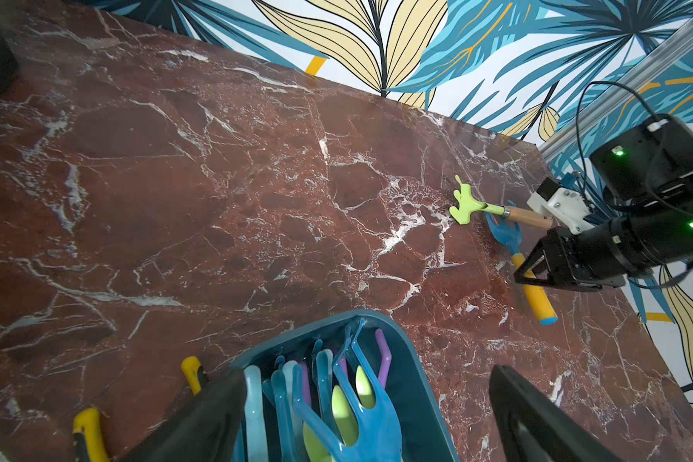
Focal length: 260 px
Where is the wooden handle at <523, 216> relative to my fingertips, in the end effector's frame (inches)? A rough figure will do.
Using the gripper's own axes, the move from the fingertips to the wooden handle at <523, 216> is 10 inches to the right, 3 inches down and 12 inches forward.
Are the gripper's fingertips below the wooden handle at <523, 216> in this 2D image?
Yes.
